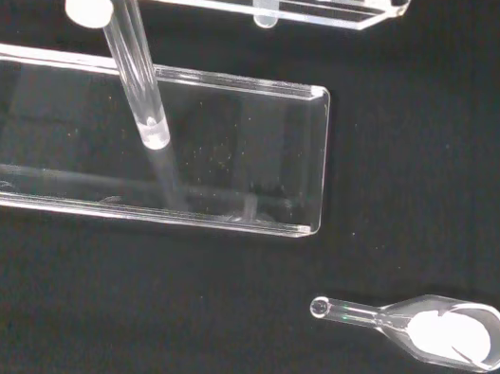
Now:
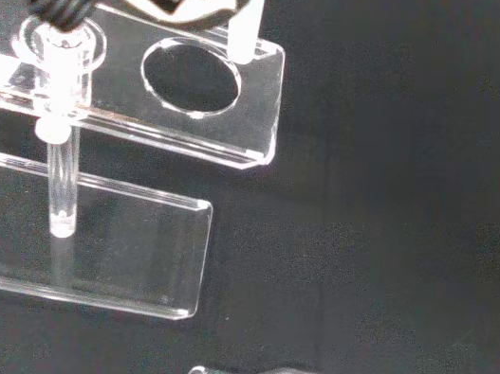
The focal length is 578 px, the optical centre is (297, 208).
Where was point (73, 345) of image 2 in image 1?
[181, 274]
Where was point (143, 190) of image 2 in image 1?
[244, 81]
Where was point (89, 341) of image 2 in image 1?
[198, 269]
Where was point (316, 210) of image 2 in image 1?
[463, 87]
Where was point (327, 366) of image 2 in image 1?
[485, 291]
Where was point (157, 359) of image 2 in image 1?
[276, 287]
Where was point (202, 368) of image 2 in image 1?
[326, 299]
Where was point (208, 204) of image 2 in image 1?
[323, 91]
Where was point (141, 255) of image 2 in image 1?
[248, 163]
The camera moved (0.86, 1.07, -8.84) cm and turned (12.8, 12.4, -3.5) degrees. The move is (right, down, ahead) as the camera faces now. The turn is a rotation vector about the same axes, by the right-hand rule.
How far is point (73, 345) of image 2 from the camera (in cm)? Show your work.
Match in image 1: (181, 274)
Lens distortion: small
Corrected for the turn = (181, 274) rotated by (-12.8, -12.4, 3.5) degrees = (23, 409)
Parallax in y = 409 - 345 = 64 px
Pixels from centre = 409 - 208 = 201 px
Depth = (focal length × move down - pixels from centre × move ahead) / parallax = (578 × 1.07 - 201 × (-8.84)) / 64 = (618.46 - (-1776.84)) / 64 = 2395.3 / 64 = 37.4 cm
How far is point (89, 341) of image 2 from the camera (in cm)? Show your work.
Match in image 1: (198, 269)
Lens distortion: small
Corrected for the turn = (198, 269) rotated by (-12.8, -12.4, 3.5) degrees = (44, 403)
Parallax in y = 403 - 341 = 62 px
Pixels from centre = 403 - 208 = 195 px
Depth = (focal length × move down - pixels from centre × move ahead) / parallax = (578 × 1.07 - 195 × (-8.84)) / 62 = (618.46 - (-1723.8)) / 62 = 2342.26 / 62 = 37.8 cm
